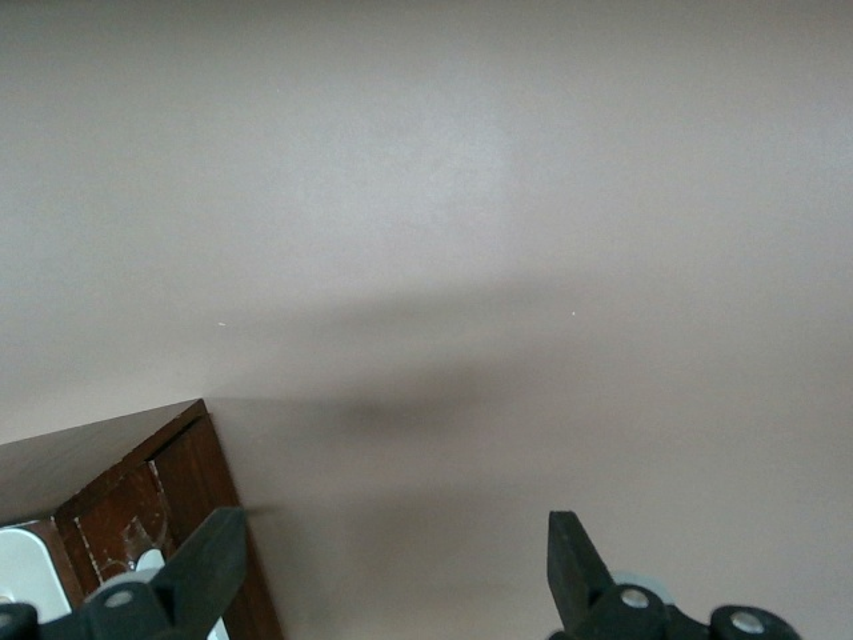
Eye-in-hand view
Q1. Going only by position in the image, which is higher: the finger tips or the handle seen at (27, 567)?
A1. The finger tips are higher in the image.

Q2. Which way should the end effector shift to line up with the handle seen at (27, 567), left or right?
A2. Looks like left.

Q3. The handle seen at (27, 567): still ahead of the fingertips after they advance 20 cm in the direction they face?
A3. nope

